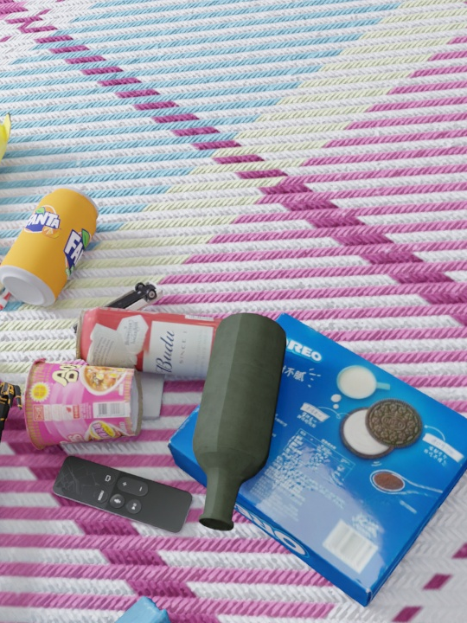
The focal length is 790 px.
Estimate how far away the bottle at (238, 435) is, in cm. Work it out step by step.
Opposite edges: (256, 314), (214, 530)
Actual span ≈ 20.8 cm
Span in the image = √((256 - 214)² + (530 - 314)²) = 220 px
Depth = focal length · actual span / span in the image = 790 · 20.8 / 220 = 74.7 cm
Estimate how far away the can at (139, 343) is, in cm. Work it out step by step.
Opposite edges: (76, 333), (211, 350)
Actual span ≈ 14.9 cm
Span in the image = √((211 - 76)² + (350 - 333)²) = 136 px
Depth = focal length · actual span / span in the image = 790 · 14.9 / 136 = 86.6 cm
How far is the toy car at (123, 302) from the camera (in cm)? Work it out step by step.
Opposite edges: (77, 332), (153, 284)
Actual span ≈ 10.6 cm
Span in the image = √((153 - 77)² + (332 - 284)²) = 90 px
Depth = focal length · actual span / span in the image = 790 · 10.6 / 90 = 93.0 cm
